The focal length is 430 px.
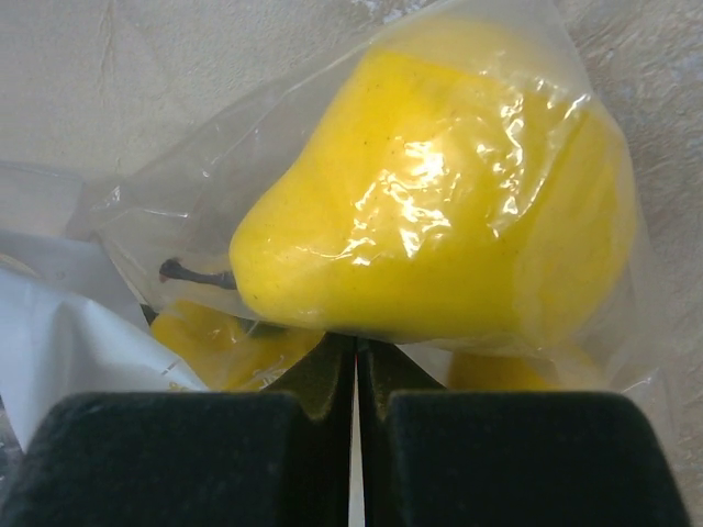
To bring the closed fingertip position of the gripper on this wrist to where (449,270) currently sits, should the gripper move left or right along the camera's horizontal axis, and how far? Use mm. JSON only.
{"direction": "right", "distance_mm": 20}

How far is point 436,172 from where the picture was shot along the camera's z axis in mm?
87

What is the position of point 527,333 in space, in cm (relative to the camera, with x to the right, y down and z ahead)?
(4.0, 1.5, 10.2)

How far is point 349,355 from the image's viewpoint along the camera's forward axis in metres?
0.103

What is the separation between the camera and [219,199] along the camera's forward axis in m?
0.183

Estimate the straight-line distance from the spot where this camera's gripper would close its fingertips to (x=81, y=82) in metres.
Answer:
0.163

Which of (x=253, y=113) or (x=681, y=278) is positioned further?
(x=253, y=113)

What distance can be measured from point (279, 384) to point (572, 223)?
0.070 m

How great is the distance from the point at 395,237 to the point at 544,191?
3.1cm

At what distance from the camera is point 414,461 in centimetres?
3.1

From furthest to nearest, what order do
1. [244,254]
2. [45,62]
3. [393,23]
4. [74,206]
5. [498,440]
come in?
1. [74,206]
2. [45,62]
3. [393,23]
4. [244,254]
5. [498,440]

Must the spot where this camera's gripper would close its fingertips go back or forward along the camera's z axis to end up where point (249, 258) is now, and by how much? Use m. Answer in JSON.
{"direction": "back", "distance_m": 0.045}

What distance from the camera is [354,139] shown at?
0.304 ft

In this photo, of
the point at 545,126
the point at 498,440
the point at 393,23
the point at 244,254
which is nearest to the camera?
the point at 498,440

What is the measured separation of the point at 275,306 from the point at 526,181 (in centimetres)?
6.3

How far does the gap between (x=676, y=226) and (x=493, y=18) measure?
0.252 feet

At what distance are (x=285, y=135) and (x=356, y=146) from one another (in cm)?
7.7

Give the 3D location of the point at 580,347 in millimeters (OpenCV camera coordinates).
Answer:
(73, 26, 141)

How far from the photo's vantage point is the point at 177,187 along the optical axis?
0.631 ft

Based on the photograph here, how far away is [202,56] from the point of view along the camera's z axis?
16.0cm

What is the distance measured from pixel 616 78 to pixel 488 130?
0.182 ft

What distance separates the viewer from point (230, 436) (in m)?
0.032

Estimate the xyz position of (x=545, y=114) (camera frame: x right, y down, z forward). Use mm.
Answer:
(36, -30, 84)

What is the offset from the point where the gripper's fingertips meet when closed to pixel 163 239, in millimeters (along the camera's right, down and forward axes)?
(-94, -30, 58)

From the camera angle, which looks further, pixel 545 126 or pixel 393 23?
pixel 393 23

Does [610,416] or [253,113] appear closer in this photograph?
[610,416]

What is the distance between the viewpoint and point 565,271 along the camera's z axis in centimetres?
9.6
